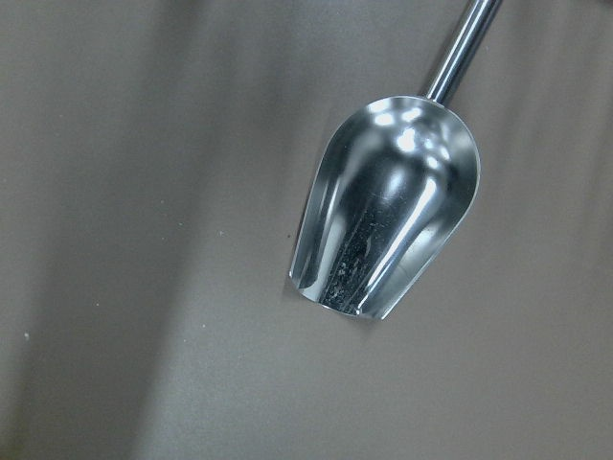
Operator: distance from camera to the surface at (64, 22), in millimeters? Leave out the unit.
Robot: 279
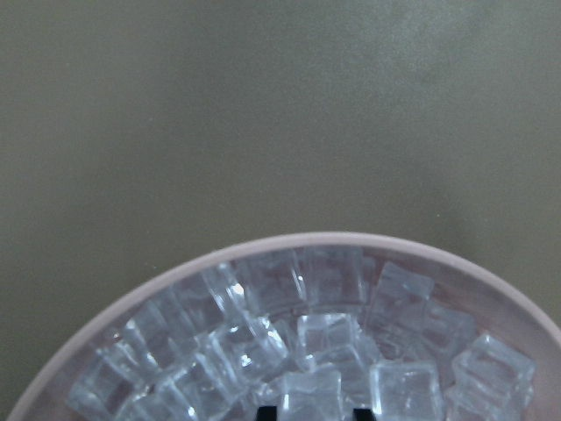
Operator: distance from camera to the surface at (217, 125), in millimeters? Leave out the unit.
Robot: 203
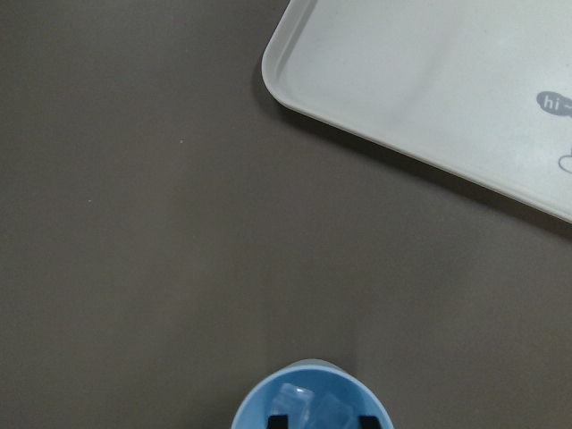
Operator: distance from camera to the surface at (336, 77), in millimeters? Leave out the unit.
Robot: 303
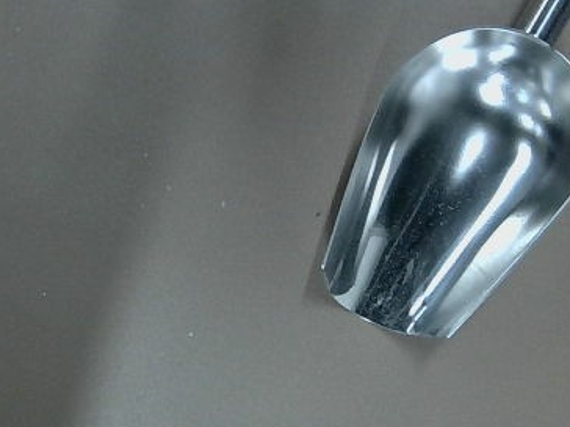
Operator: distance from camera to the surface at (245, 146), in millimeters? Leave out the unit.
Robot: 346
